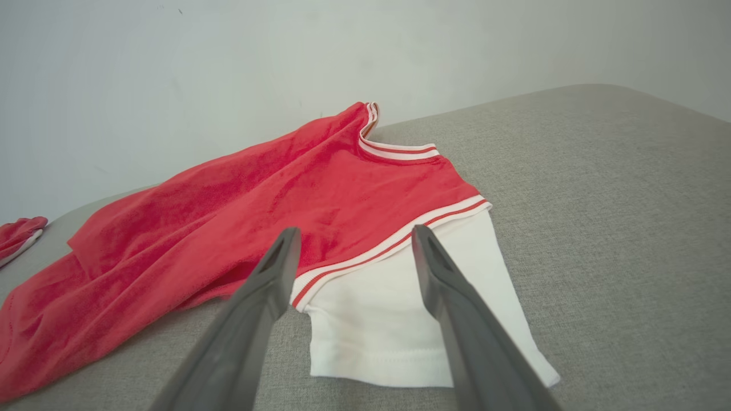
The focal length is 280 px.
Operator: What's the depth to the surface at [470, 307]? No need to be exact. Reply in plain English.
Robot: I'd say 8 centimetres.
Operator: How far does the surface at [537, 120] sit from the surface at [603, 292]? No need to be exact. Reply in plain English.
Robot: Close to 24 centimetres.
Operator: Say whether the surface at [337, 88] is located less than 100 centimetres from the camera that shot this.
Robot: yes
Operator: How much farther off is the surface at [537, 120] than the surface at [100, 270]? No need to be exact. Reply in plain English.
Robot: Something like 9 centimetres.
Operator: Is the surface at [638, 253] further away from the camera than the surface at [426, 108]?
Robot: no
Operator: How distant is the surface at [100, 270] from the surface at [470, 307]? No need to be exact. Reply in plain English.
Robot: I'd say 30 centimetres.
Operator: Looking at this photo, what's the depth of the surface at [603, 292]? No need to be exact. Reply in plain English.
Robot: The surface at [603, 292] sits about 15 centimetres away.
